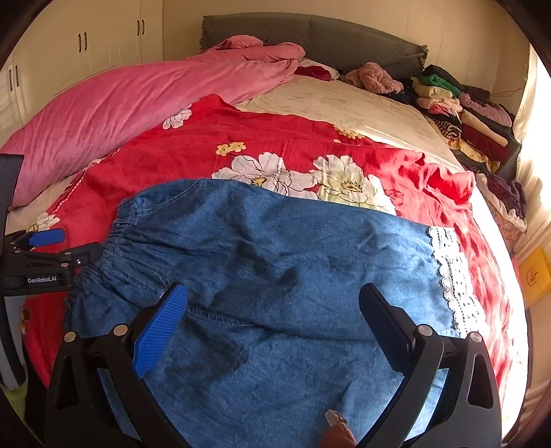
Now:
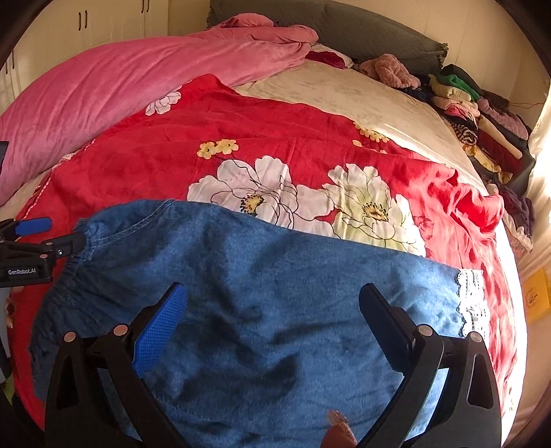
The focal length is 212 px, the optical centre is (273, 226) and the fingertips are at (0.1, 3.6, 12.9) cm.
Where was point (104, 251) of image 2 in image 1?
[149, 217]
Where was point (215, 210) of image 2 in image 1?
[234, 182]
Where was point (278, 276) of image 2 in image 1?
[280, 222]
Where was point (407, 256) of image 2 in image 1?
[377, 213]
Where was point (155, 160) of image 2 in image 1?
[182, 158]
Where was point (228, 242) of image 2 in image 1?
[245, 201]
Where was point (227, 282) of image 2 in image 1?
[246, 223]
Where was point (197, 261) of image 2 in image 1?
[224, 213]
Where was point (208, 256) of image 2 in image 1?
[232, 209]
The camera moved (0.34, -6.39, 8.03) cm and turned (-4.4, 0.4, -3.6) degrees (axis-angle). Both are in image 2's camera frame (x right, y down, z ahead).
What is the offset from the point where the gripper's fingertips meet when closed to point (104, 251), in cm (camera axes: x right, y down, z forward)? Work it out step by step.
Same point in image 1: (149, 217)
Lens distortion: too large to triangulate
Estimated depth ≈ 15.1 cm
Right of the camera ≈ -15.8 cm
Down from the camera ≈ 2.3 cm
From the fingertips = (right, down, depth) − fingertips = (-15.8, 2.3, 15.1) − (0.1, 3.6, 12.9) = (-15.9, -1.3, 2.2) cm
If I closed now, would that point be between the fingertips? no
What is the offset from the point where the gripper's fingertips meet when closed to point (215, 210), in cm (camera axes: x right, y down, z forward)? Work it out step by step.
Same point in image 1: (234, 182)
Lens distortion: small
Without the rotation = (234, 182) rotated by (4.4, -0.4, 3.6) degrees = (235, 162)
Parallax in y = 162 − 210 = -48 px
Pixels from centre = 162 − 226 = -64 px
Depth = (focal length × move down − pixels from centre × move ahead) / parallax = (212 × (-6.39) − (-64) × 8.03) / (-48) = (-1354.68 − (-513.92)) / (-48) = -840.76 / (-48) = 17.5 cm
Right of the camera ≈ -4.9 cm
Down from the camera ≈ -1.4 cm
From the fingertips = (right, down, depth) − fingertips = (-4.9, -1.4, 17.5) − (0.1, 3.6, 12.9) = (-5.0, -5.0, 4.6) cm
If I closed now, would that point be between the fingertips? no
